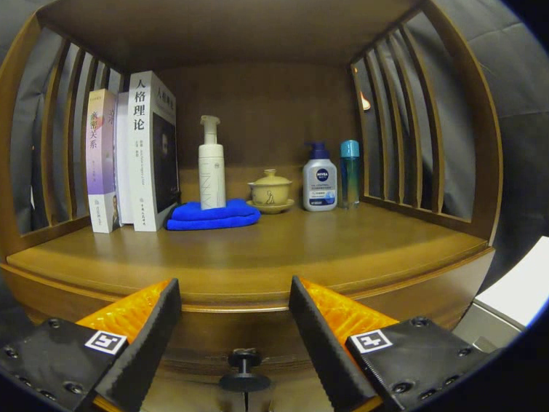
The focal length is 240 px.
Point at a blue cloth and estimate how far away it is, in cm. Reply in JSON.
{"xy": [238, 214], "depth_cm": 33.7}
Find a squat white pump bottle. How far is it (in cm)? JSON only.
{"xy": [213, 198], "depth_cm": 38.1}
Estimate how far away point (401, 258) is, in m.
0.179
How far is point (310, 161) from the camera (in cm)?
40.7
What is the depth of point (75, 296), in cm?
14.4
